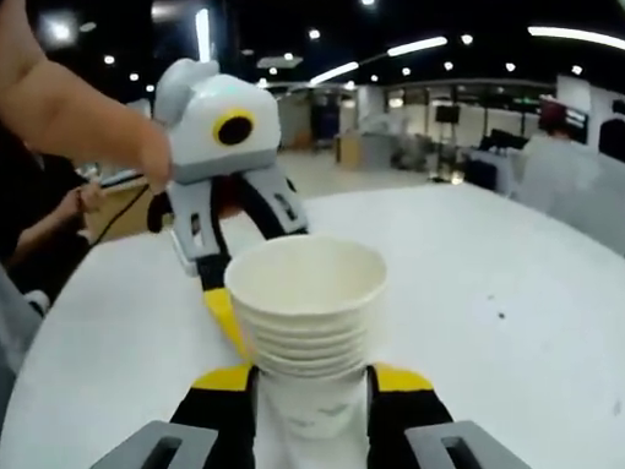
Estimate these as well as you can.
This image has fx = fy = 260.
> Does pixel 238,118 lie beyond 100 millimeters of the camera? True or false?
True.
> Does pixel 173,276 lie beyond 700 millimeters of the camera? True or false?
False.
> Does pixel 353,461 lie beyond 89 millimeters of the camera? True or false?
True.
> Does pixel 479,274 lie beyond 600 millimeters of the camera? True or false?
False.
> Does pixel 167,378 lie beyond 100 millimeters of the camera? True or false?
True.
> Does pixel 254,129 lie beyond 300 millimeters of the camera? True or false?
False.
